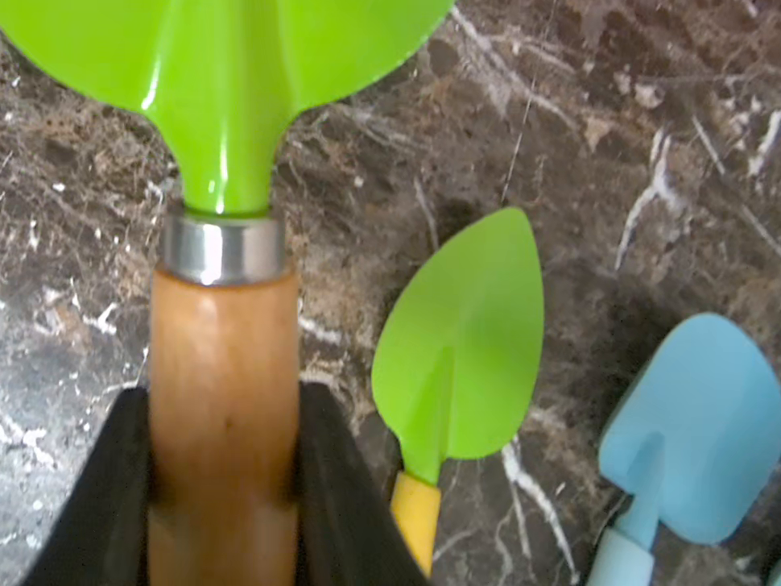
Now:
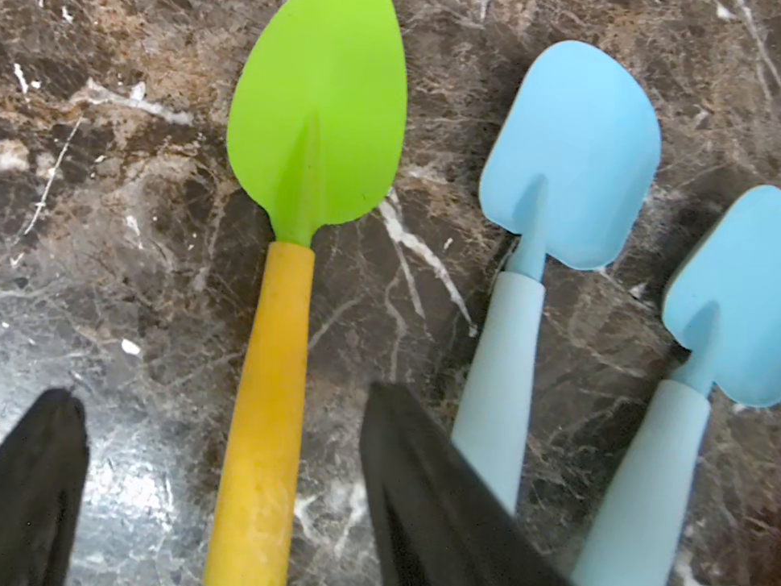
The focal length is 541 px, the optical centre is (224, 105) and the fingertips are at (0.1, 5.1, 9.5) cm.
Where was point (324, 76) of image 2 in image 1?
[466, 320]
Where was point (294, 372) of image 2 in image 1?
out of view
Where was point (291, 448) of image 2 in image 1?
out of view
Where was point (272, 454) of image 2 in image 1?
out of view
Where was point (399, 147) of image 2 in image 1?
[528, 397]
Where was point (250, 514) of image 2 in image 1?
out of view
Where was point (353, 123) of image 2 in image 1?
[487, 366]
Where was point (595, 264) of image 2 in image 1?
[707, 540]
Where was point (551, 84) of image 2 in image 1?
[684, 357]
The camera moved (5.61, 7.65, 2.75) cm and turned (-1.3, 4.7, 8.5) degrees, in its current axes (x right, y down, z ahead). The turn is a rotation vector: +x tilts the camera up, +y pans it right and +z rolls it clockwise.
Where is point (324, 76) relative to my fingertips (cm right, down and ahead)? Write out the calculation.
Same point in image 1: (466, 320)
Lens distortion: small, but non-square pixels can throw off triangulation
Estimated depth ≈ 21.6 cm
Right of the camera = (x - centre x) * depth / focal length = (324 - 224) * 21.6 / 541 = 4.0 cm
Down from the camera = (y - centre y) * depth / focal length = (76 - 105) * 21.6 / 541 = -1.2 cm
Offset = (right, down, depth) - fingertips = (4.0, -1.2, 21.6) - (0.1, 5.1, 9.5) = (3.9, -6.3, 12.1) cm
Would the fingertips close on that exact spot? no
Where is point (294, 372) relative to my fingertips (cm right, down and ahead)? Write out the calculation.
Same point in image 1: out of view, so can't triangulate
Estimated depth ≈ 18.3 cm
Right of the camera ≈ 2.4 cm
Down from the camera ≈ 8.4 cm
Offset = (right, down, depth) - fingertips = (2.4, 8.4, 18.3) - (0.1, 5.1, 9.5) = (2.3, 3.3, 8.8) cm
Would the fingertips close on that exact spot? no
